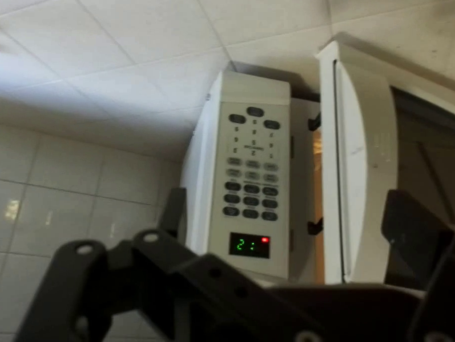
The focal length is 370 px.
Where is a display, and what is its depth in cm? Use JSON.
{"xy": [248, 245], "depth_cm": 34.5}
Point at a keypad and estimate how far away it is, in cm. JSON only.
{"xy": [250, 200], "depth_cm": 36.1}
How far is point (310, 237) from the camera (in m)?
0.36
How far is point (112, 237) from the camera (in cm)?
62.8
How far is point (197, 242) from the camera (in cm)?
36.4
